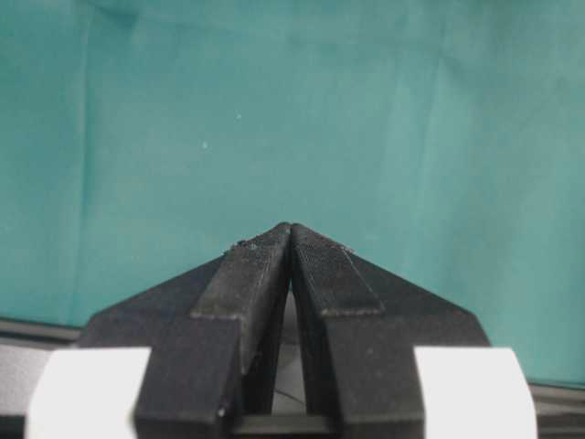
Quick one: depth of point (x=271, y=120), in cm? Looks like 36 cm.
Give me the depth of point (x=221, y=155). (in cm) Looks like 35 cm.
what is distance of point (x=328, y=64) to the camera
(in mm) 359 mm from the camera.
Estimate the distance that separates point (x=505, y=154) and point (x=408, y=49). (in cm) ~9 cm
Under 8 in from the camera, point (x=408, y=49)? No
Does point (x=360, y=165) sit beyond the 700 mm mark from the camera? No
